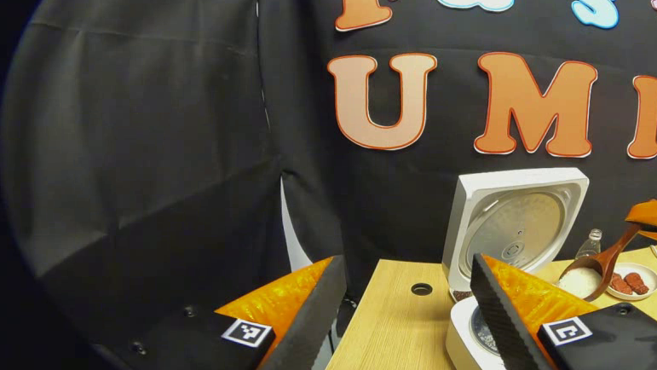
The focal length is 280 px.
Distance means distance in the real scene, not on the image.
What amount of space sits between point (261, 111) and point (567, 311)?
33.80 inches

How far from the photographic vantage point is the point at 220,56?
60.7 centimetres

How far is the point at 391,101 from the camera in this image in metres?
0.666

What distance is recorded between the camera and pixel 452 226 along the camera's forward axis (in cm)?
31.0

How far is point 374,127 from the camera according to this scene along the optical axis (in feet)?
2.343

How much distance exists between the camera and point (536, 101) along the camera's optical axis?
495 mm

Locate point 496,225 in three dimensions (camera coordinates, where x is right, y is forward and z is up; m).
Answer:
(0.210, 0.298, -0.067)

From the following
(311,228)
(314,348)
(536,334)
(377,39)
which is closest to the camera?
(536,334)

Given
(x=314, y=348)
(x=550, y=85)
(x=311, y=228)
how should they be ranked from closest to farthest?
(x=314, y=348), (x=550, y=85), (x=311, y=228)

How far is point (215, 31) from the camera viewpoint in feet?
1.867

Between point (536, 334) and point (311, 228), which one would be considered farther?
point (311, 228)

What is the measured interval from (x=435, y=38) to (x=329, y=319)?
2.307ft

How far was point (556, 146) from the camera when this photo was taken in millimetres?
512

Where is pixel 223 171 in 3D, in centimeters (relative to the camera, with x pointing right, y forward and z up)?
(-26.3, 64.4, 2.8)

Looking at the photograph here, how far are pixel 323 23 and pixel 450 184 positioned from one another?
0.643 meters

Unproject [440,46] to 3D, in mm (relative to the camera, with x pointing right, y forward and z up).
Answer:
(266, 554, 393)

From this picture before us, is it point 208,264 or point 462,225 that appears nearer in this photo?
point 462,225

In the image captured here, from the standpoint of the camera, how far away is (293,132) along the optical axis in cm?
83.7

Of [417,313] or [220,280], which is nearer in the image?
[417,313]

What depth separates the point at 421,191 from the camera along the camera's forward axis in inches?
28.77

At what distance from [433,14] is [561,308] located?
0.743 meters

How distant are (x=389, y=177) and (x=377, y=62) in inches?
14.43

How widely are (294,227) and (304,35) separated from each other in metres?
0.725
